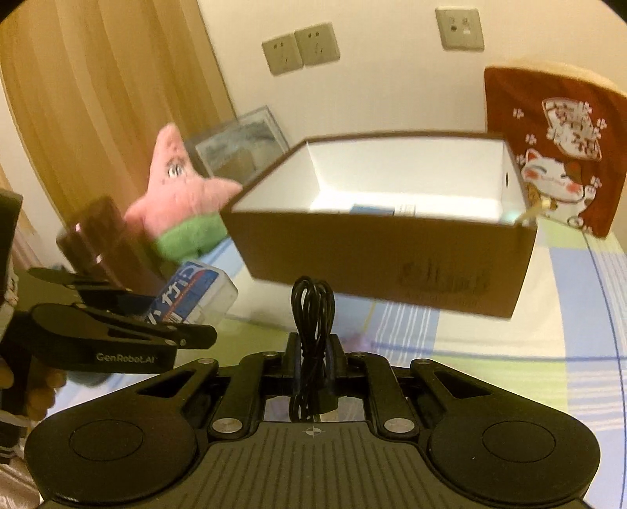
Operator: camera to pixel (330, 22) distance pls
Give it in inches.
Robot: ~17 inches.
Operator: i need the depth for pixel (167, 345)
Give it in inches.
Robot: ~6 inches.
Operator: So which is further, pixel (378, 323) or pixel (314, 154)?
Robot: Pixel (314, 154).
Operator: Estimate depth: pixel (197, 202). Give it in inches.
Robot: ~17 inches.
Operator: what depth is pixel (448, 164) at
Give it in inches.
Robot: ~16 inches.
